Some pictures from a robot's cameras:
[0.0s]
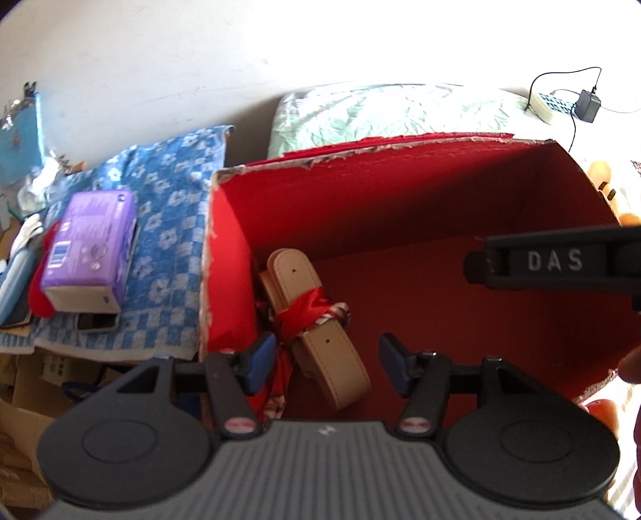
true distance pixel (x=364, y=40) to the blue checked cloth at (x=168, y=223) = 48 centimetres
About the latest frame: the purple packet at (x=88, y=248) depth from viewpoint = 28 centimetres
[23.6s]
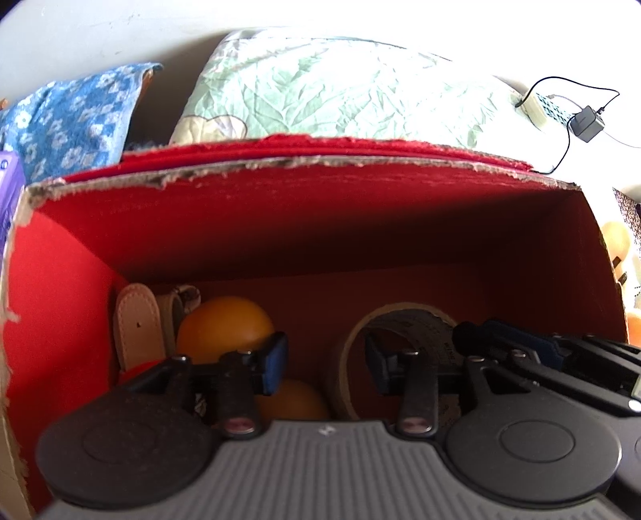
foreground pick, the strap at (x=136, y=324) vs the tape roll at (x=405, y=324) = The strap
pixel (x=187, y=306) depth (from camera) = 18 centimetres
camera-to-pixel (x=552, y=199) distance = 14 centimetres
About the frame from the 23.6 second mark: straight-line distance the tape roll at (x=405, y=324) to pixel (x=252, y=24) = 46 centimetres
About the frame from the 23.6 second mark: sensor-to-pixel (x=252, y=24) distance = 33 centimetres
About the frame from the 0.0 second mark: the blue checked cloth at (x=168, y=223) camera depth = 40 centimetres
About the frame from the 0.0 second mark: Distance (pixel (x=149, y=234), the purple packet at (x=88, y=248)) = 12 centimetres
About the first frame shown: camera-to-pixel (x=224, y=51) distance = 44 centimetres
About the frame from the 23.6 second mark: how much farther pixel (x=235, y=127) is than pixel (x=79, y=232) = 15 centimetres
